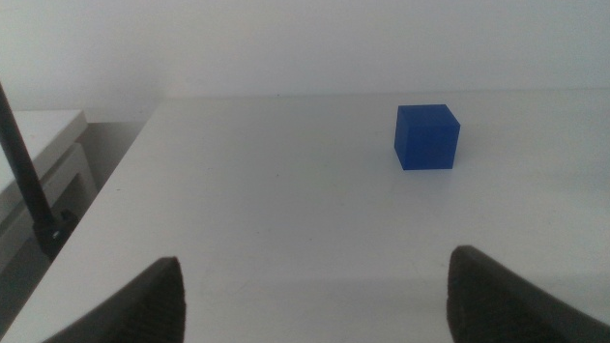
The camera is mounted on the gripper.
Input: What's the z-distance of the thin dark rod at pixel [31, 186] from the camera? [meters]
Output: 0.448 m
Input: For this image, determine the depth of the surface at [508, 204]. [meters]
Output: 0.405 m
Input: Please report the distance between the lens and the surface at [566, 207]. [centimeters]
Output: 39.9 cm
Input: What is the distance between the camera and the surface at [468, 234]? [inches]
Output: 14.7 in
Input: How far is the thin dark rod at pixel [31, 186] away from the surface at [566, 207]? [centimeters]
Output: 51.8 cm
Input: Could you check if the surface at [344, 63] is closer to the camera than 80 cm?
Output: Yes
